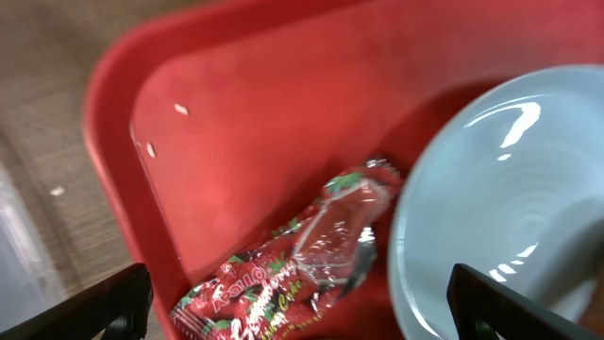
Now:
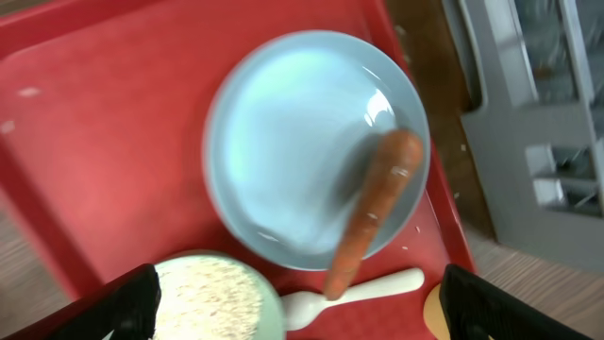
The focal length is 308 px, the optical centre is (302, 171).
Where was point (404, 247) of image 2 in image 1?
out of view
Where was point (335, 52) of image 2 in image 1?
[574, 98]
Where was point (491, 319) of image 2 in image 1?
on the gripper
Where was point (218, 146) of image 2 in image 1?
[394, 213]
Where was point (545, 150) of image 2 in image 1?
out of view
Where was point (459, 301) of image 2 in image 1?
on the gripper
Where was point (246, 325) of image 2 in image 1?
out of view
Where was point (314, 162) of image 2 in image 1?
[508, 246]
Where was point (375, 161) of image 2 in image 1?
out of view
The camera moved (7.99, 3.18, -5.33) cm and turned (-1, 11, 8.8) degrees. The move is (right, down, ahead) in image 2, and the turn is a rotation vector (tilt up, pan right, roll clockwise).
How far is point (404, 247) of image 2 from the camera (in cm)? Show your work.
In image 1: out of view, so can't triangulate
Depth by eye ≈ 29.2 cm
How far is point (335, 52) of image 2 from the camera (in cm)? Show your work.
In image 1: (574, 98)
Lens distortion: small
Corrected for the turn = (574, 98) rotated by (1, -11, -8.8) degrees = (472, 70)
Shift in x = 472 - 335 = 137 px
Pixels from centre = 472 - 302 = 170 px
Depth = (focal length × move right - pixels from centre × move ahead) / shift = (308 × 7.99 - 170 × (-5.33)) / 137 = (2460.92 - (-906.1)) / 137 = 3367.02 / 137 = 24.6 cm
